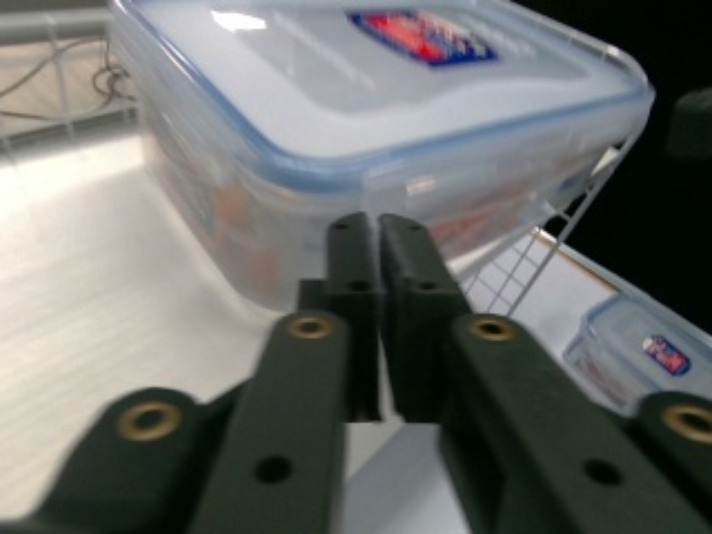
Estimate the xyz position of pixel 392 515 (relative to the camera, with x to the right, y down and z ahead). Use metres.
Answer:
(0.025, 0.167, 0.325)

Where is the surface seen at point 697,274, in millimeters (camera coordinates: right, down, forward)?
(553, 13, 795)

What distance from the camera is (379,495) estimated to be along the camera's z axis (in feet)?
1.088

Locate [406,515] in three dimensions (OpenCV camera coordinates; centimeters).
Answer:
(3.4, 16.8, 32.7)

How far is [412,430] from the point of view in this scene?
14.62 inches

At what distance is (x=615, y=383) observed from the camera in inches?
17.81

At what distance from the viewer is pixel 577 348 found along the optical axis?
465 mm

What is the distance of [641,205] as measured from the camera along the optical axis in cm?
80.8

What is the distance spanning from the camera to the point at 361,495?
0.328 meters

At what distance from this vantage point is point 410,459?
1.167 ft

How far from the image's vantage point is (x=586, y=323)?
0.472m

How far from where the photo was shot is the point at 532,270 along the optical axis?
1.790ft
